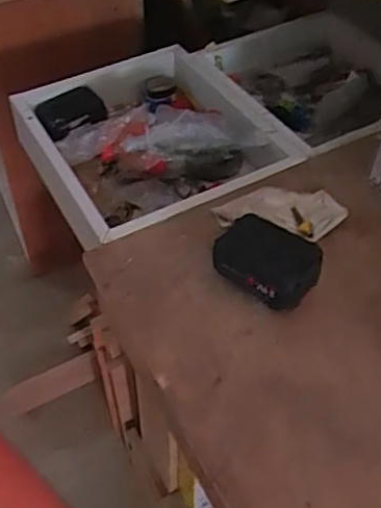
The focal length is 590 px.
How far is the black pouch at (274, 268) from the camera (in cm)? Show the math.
Edge pixels: (215, 239), (315, 286)
Real size ≈ 13.3 cm
Apparent size = √((315 − 215)² + (286 − 239)²) = 110 px
Distance from the camera = focal length × real size / apparent size = 590 × 13.3 / 110 = 71.3 cm
